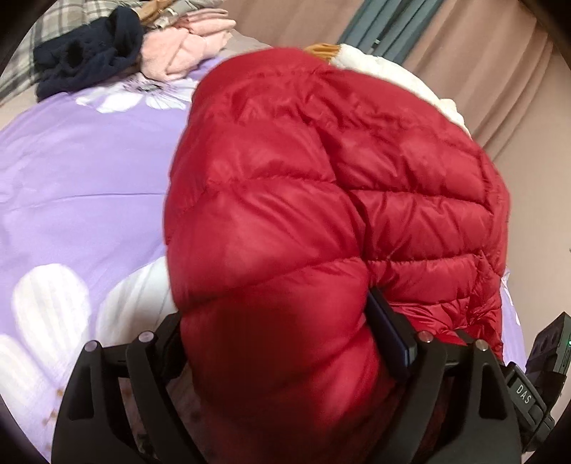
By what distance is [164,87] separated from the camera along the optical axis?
27.7 cm

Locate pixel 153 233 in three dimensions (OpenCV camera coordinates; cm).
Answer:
(-8.7, 0.0, 12.5)

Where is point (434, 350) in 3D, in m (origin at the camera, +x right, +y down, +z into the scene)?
(0.048, 0.038, 0.052)

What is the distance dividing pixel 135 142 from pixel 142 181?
0.218 ft

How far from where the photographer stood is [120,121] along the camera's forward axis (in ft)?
0.581

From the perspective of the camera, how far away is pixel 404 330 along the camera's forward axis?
64 mm

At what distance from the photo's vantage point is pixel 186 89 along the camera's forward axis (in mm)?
301

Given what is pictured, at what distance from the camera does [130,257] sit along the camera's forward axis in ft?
0.350

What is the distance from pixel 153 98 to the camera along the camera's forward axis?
23.8 centimetres

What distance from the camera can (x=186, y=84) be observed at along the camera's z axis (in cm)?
31.6

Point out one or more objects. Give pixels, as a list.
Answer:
- lilac bedspread (89, 171)

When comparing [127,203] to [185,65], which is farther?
[185,65]

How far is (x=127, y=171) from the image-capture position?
14.3 centimetres

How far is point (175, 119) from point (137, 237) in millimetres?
184

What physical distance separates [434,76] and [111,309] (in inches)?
57.54

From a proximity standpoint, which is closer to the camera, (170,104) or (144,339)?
(144,339)

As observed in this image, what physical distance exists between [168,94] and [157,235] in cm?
28.8

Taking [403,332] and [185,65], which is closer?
[403,332]
